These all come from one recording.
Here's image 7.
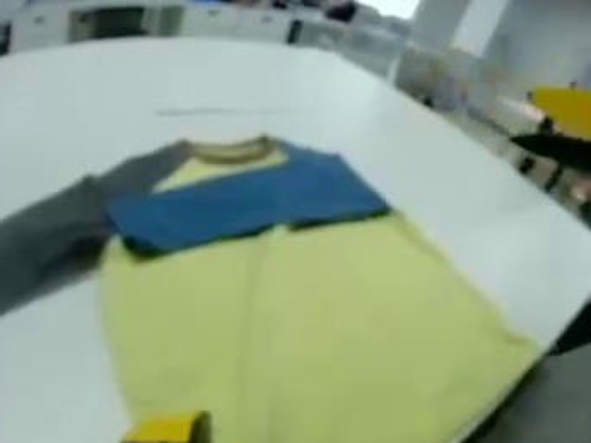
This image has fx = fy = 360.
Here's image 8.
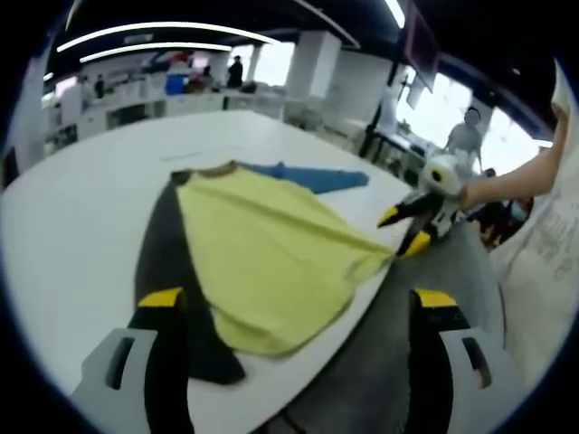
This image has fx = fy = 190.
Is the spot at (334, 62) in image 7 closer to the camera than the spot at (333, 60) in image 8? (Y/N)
Y
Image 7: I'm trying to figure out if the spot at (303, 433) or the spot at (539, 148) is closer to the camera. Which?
the spot at (303, 433)
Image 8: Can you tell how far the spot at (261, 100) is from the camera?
~2142 mm
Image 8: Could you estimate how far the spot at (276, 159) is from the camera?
~570 mm
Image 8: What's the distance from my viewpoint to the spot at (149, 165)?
~389 mm
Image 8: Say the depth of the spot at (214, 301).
~188 mm
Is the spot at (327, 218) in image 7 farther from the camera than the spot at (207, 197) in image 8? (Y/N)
Y
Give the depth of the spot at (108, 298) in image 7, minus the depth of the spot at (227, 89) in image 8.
-2241 mm
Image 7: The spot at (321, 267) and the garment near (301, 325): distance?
~74 mm
